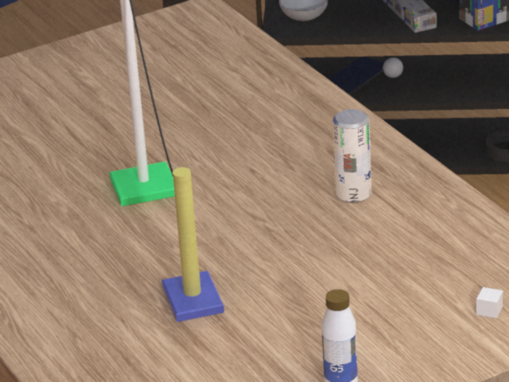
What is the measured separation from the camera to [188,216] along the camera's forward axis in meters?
2.697

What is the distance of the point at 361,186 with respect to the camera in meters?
2.954

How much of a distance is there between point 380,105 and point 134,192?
1.285 meters

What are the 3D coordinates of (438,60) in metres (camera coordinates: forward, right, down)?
(4.342, 0.397, -0.281)

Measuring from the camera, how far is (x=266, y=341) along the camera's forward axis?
269.0 centimetres

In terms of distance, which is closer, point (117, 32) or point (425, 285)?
point (425, 285)

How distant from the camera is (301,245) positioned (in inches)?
113.51

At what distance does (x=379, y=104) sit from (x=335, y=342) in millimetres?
1700

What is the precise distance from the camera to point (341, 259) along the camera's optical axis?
9.343 ft

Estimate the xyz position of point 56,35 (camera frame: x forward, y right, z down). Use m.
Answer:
(4.933, -0.487, -0.381)

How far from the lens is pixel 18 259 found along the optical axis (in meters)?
2.895

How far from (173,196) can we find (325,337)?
53.8cm

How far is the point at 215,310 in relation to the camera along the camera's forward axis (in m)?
2.745

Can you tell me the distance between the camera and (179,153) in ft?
10.240

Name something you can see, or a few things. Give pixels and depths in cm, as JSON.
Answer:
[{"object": "block", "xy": [489, 302], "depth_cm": 269.5}, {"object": "can", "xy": [352, 155], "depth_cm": 292.4}]

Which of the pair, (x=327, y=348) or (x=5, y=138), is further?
(x=5, y=138)

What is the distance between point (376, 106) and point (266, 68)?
890 mm
